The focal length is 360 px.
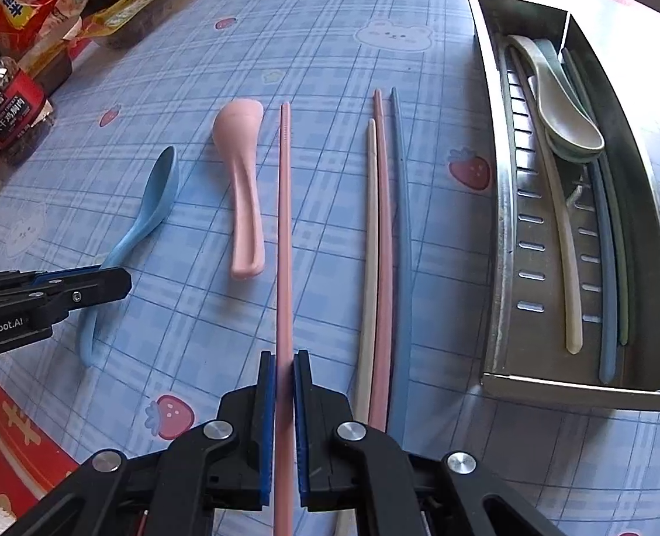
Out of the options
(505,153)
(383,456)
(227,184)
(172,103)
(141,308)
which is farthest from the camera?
(172,103)

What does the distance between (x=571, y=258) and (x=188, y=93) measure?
303 millimetres

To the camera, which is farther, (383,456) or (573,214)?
(573,214)

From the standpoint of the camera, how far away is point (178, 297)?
18.7 cm

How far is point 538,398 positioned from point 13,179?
504mm

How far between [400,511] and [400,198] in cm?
15.3

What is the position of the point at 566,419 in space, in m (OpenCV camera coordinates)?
(0.112, 0.068, 0.129)

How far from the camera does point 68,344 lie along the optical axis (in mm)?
188

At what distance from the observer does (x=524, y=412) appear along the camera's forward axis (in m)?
0.14

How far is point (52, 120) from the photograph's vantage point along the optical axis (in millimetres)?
314

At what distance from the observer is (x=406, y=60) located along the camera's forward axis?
23.5 cm

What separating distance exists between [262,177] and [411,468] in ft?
0.60

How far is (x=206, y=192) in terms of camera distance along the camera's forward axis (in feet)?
0.70

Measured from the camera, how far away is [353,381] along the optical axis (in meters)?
0.15

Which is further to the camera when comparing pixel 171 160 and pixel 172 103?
pixel 172 103

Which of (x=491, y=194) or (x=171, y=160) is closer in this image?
(x=491, y=194)

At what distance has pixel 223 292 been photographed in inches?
7.23

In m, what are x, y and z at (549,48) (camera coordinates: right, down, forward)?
(0.171, -0.160, 0.194)

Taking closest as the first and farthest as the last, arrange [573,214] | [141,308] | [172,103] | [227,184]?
1. [573,214]
2. [141,308]
3. [227,184]
4. [172,103]

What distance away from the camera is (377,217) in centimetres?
18.1

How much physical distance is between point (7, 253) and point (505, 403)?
404 millimetres

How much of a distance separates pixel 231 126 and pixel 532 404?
0.741 feet

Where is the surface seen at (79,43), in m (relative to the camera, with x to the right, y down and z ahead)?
(-0.426, -0.406, 0.428)
